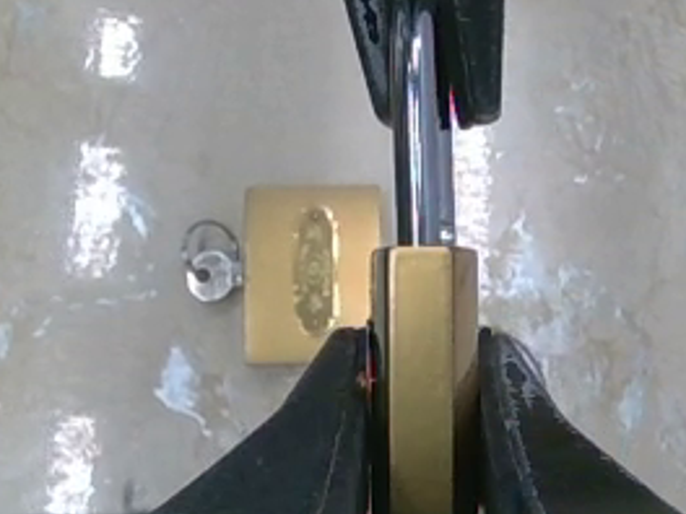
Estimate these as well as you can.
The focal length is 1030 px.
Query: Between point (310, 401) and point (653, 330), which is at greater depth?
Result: point (653, 330)
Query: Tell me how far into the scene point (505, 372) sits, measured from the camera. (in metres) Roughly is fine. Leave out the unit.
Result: 0.12
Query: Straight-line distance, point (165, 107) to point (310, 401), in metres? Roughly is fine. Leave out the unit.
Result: 0.31
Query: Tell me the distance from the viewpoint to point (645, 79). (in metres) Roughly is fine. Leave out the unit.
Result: 0.41
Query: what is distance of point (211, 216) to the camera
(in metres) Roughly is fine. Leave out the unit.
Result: 0.40
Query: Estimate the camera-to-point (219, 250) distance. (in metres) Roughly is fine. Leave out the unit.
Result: 0.39
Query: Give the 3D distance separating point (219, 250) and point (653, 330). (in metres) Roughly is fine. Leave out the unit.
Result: 0.17
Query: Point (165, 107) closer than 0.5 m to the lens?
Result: Yes.
